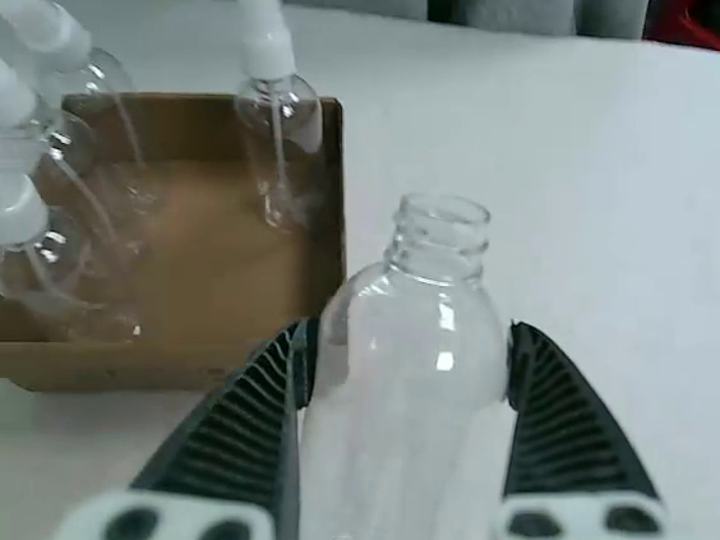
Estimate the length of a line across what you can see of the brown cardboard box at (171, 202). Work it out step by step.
Real size ≈ 15.8 cm
Edges: (171, 95), (171, 388)
Size in the image = 388 - 95 = 293 px
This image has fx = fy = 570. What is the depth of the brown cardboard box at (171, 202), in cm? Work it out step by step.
Distance = focal length · real size / size in the image = 570 · 15.8 / 293 = 30.7 cm
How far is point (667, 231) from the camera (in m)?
0.390
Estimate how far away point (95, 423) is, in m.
0.289
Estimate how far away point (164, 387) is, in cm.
29.3
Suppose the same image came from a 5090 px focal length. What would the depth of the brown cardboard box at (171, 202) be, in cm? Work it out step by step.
Distance = focal length · real size / size in the image = 5090 · 15.8 / 293 = 274.5 cm
